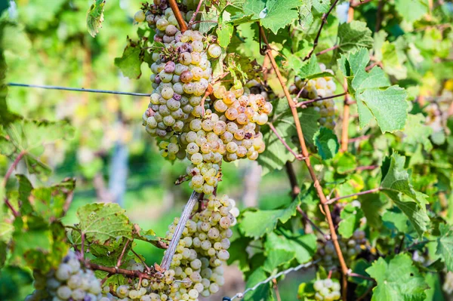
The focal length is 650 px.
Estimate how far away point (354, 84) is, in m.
0.76
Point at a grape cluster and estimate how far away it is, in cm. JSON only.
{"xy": [318, 93], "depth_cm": 88.3}
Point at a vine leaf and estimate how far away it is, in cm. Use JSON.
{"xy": [374, 93], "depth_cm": 76.8}
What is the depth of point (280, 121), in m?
0.88
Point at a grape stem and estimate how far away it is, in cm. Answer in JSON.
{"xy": [306, 154], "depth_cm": 81.5}
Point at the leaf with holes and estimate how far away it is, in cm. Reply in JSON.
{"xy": [103, 222], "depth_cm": 66.4}
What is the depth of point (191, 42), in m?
0.70
